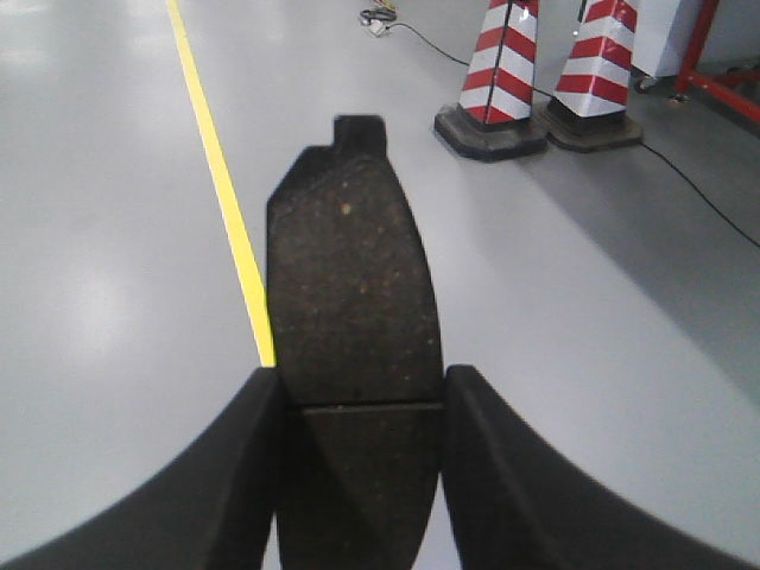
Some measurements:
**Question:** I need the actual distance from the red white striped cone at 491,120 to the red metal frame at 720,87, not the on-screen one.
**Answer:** About 100.5cm

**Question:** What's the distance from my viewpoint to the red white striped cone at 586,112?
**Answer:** About 218.2cm

